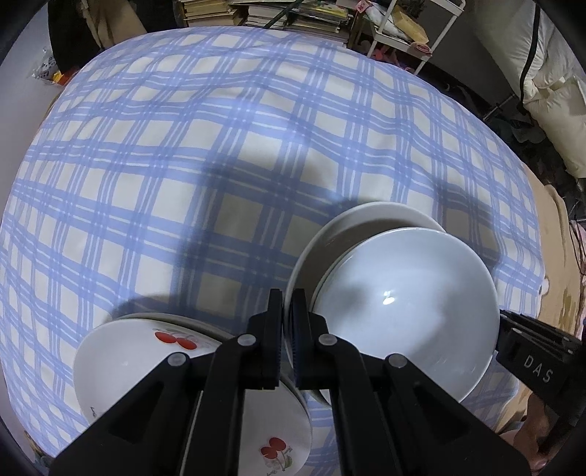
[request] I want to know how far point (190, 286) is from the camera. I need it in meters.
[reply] ~0.142 meters
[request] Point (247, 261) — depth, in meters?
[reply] ~0.150 meters
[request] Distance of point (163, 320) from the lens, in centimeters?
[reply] ~11.5 centimeters
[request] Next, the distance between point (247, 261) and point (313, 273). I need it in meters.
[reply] ~0.048 meters
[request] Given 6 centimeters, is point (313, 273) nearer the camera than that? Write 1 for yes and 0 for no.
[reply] 0
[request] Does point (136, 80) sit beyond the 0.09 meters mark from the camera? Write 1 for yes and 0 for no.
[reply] 1
